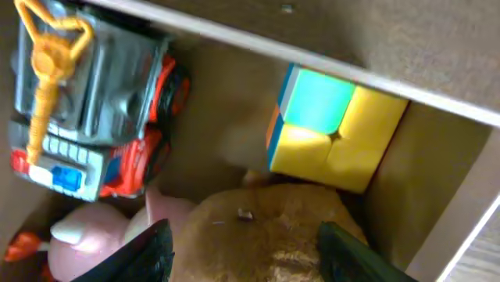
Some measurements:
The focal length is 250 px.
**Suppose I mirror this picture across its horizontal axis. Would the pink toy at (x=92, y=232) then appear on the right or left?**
Left.

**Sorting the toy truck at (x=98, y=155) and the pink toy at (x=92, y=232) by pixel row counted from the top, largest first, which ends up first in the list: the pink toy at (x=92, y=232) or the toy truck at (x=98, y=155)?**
The pink toy.

